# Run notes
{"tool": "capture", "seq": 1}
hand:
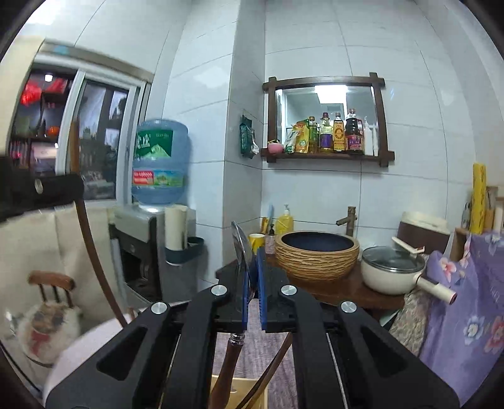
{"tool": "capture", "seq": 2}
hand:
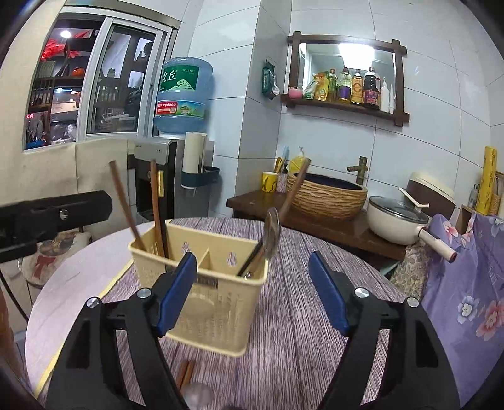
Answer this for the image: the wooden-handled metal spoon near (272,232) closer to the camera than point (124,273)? Yep
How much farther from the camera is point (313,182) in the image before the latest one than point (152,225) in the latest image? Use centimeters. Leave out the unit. 53.5
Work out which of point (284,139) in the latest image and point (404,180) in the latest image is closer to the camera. point (404,180) in the latest image
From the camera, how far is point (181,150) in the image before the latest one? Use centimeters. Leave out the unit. 82.5
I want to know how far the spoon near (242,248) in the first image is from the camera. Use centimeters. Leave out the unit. 10.9
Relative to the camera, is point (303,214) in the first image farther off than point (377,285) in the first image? Yep
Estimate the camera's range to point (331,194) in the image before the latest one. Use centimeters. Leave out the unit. 101.6
